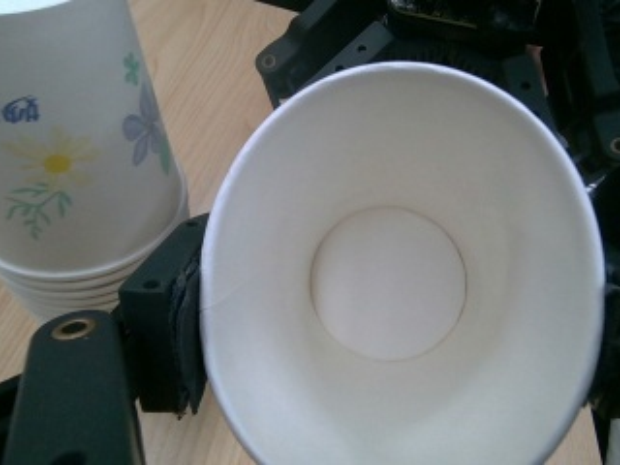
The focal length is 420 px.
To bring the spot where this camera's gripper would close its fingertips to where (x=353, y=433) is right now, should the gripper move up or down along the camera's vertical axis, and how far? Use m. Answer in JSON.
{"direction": "down", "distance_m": 0.030}

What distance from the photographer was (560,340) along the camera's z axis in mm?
68

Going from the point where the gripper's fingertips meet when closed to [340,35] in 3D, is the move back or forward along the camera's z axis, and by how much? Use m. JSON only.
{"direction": "forward", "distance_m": 0.038}

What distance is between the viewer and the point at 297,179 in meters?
0.082

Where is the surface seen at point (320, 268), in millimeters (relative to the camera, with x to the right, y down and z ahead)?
(3, 9, 106)

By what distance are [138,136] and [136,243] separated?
37 mm

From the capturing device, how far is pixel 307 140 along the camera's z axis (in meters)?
0.078

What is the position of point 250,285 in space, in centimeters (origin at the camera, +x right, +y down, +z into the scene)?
(-1.1, 1.0, 8.1)

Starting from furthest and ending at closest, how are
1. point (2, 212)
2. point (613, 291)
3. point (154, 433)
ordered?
1. point (154, 433)
2. point (2, 212)
3. point (613, 291)

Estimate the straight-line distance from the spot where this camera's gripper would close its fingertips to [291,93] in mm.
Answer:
72

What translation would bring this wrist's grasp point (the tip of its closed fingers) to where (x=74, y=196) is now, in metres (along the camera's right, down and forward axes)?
(-0.081, -0.016, 0.006)

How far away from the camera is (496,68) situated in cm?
13.3

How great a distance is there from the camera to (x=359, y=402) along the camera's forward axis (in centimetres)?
8.4

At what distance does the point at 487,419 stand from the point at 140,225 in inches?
4.55

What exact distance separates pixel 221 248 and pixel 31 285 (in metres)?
0.104

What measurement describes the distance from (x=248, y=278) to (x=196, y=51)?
37.2cm

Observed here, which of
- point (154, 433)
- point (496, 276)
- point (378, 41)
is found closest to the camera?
point (496, 276)

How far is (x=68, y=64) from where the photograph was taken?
0.098m

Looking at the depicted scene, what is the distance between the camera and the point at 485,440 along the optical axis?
0.223 feet

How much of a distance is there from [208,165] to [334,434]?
25.8 cm

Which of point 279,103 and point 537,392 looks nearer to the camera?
point 537,392

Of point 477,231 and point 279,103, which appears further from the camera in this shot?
point 279,103

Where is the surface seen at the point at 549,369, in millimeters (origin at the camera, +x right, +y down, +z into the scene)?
(40, 23, 68)

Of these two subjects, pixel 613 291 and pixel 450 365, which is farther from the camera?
pixel 450 365

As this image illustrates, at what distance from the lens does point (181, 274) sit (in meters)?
0.068

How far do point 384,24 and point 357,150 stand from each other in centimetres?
8.5

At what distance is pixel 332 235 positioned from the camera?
10.4cm
